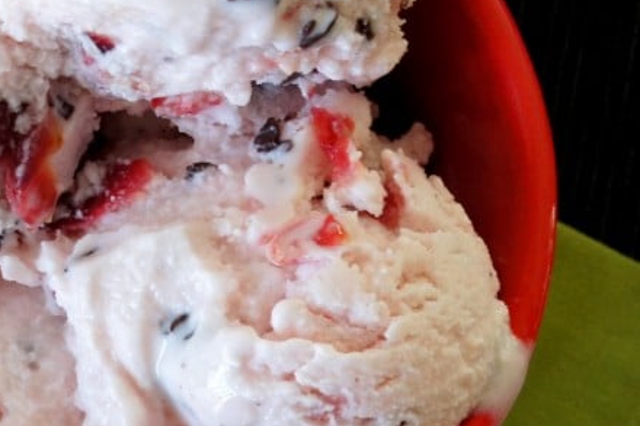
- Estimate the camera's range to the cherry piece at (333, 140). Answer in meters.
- 0.236m
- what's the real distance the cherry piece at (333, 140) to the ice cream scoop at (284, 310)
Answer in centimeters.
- 2.6cm
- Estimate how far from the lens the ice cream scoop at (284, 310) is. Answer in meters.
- 0.228m
